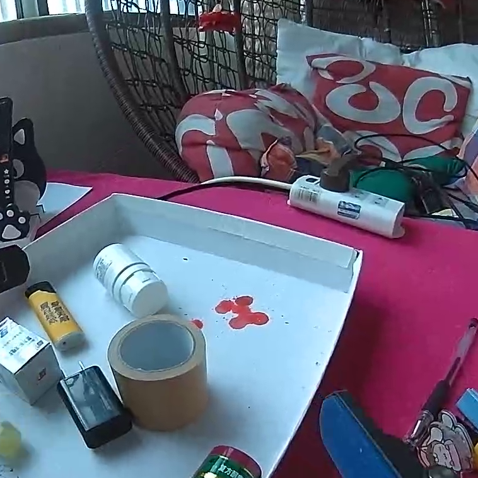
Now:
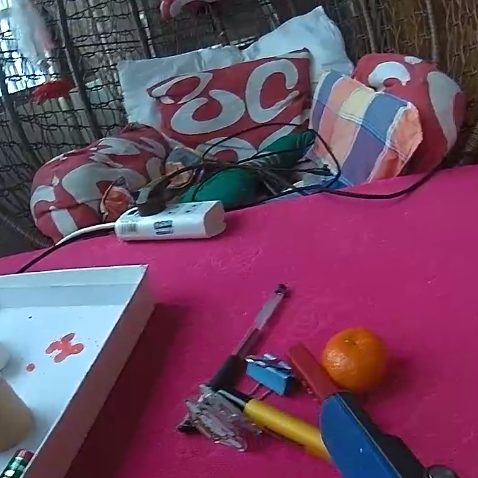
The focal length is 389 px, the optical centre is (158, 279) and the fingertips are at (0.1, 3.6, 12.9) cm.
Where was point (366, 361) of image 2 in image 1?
out of view
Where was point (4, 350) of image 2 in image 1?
[164, 293]
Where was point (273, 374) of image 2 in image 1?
out of view
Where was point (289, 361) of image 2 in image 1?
out of view
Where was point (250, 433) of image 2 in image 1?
out of view
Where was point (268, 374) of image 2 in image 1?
out of view
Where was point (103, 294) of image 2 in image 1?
[284, 261]
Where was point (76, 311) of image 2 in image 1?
[249, 270]
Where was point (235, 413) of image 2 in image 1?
[467, 449]
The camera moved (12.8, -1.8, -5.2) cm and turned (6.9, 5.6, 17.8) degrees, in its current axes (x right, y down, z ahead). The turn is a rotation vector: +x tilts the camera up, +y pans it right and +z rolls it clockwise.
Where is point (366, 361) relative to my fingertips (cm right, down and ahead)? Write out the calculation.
Match in image 1: out of view, so can't triangulate
Estimated depth ≈ 18.6 cm
Right of the camera ≈ 11.3 cm
Down from the camera ≈ 4.5 cm
From the fingertips = (right, down, depth) - fingertips = (11.3, 4.5, 18.6) - (0.1, 3.6, 12.9) = (11.2, 0.9, 5.7) cm
Between the fingers? no
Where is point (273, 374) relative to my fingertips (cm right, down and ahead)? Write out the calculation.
Match in image 1: out of view, so can't triangulate
Estimated depth ≈ 22.1 cm
Right of the camera ≈ 6.9 cm
Down from the camera ≈ 5.7 cm
From the fingertips = (right, down, depth) - fingertips = (6.9, 5.7, 22.1) - (0.1, 3.6, 12.9) = (6.8, 2.1, 9.2) cm
Between the fingers? no
